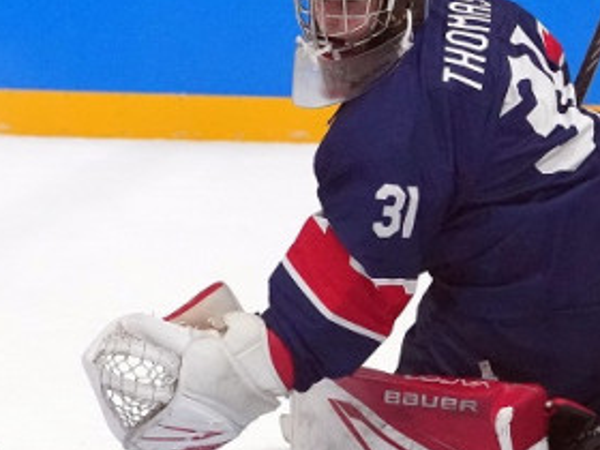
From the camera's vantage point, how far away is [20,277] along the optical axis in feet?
35.4

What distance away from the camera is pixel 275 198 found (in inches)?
518

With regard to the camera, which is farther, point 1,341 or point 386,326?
point 1,341

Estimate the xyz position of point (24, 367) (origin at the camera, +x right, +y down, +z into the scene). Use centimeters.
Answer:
(-52, 27, 908)

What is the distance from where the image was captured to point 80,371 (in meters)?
9.02

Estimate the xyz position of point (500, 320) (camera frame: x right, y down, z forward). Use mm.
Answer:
(292, 139, 7051)

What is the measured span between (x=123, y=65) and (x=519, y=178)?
851 cm

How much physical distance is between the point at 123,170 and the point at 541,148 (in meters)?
7.30

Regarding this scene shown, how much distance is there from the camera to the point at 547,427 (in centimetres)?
704

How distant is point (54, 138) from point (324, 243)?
8698 mm

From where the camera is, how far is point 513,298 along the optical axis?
6.99 metres

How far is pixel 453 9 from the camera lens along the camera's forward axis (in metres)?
6.87

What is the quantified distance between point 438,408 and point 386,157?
574mm

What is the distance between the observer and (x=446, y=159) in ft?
21.6

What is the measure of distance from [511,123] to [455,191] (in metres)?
0.13

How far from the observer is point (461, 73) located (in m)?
6.64

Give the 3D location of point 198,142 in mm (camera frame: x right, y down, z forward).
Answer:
(-322, -261, 15281)

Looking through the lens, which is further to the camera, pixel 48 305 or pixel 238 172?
pixel 238 172

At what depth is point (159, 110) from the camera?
1531 cm

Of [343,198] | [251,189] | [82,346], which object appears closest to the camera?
[343,198]

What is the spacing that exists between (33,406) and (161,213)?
4149 millimetres

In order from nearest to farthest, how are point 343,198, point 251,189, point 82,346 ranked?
point 343,198 < point 82,346 < point 251,189
